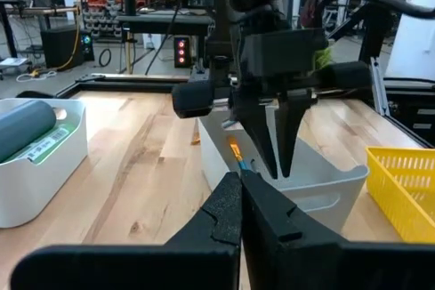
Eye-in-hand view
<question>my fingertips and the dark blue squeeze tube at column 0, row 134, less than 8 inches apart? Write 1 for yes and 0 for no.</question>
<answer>0</answer>
